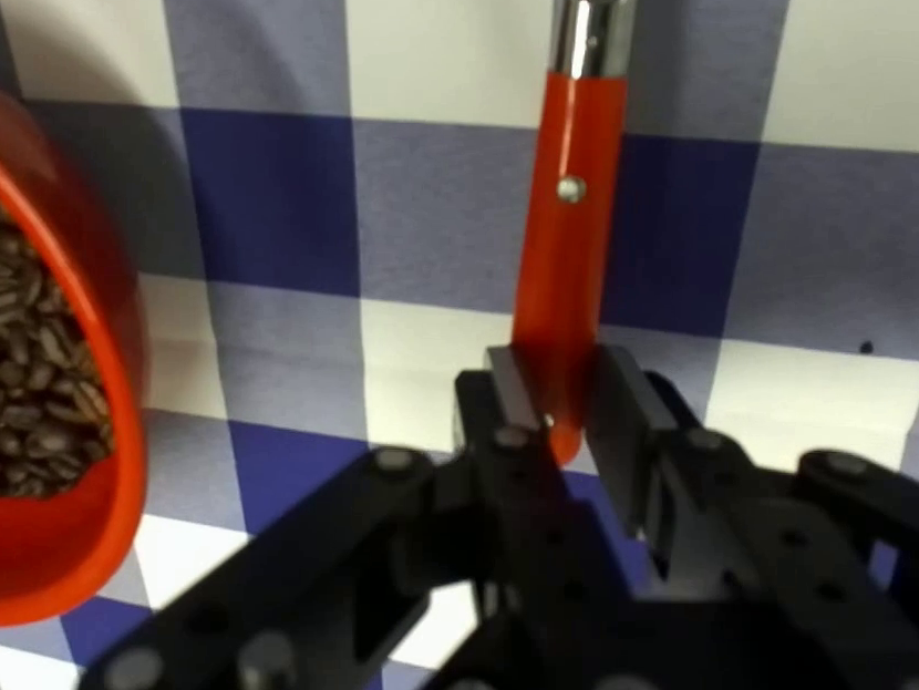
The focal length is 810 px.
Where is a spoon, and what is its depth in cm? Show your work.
Position in the image: (577, 168)
Edge pixels: (532, 180), (615, 191)
Apparent size = sqrt((615 - 532)^2 + (191 - 180)^2) = 84 px
Actual size: about 1.6 cm
Distance from the camera = focal length * actual size / apparent size = 810 * 1.6 / 84 = 15.4 cm
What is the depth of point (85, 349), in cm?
19.0
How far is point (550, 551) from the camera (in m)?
0.095
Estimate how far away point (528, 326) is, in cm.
16.2
